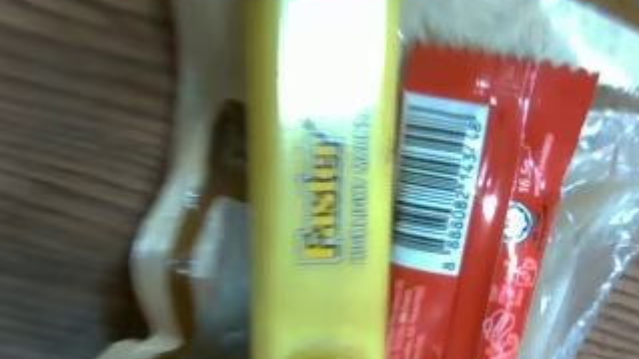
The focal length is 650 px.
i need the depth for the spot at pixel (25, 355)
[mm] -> Its depth is about 157 millimetres.
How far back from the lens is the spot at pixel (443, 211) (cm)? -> 12.5 centimetres.
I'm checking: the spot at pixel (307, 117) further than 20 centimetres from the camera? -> No.
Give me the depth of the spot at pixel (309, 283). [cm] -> It's about 11.0 centimetres away.
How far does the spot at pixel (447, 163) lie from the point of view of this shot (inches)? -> Around 4.8 inches.
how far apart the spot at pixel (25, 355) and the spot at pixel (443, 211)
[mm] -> Straight line: 110 millimetres.
